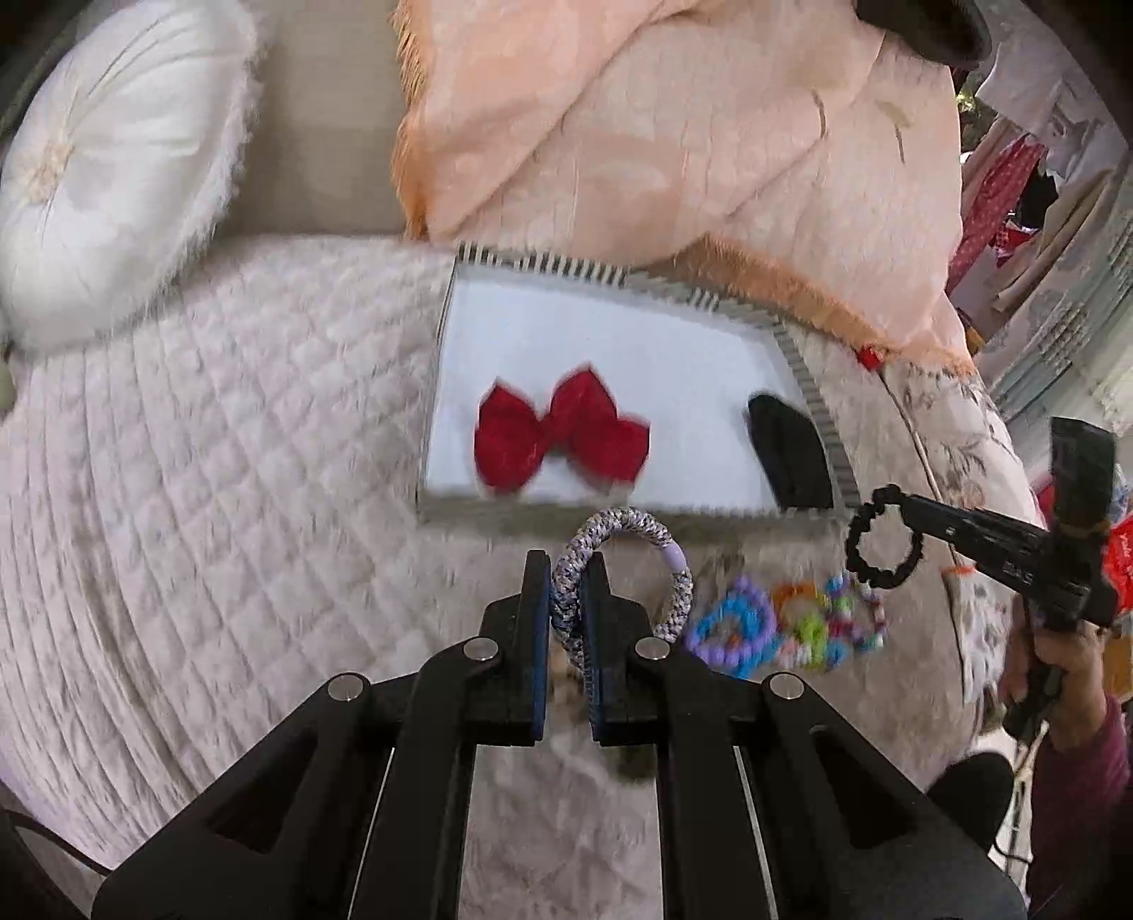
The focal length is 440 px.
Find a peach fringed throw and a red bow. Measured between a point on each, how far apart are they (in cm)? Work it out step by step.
Peach fringed throw: at (753, 148), depth ~ 30.4 cm
Red bow: at (584, 426), depth ~ 27.0 cm
Gap across the image ~ 32.4 cm
Depth gap = 30.4 - 27.0 = 3.4 cm
Total distance = sqrt(gap across the image**2 + depth gap**2) = sqrt(32.4**2 + 3.4**2) = 32.6 cm
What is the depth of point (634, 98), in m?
0.290
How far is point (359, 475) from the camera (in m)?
0.239
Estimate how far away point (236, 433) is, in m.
0.229
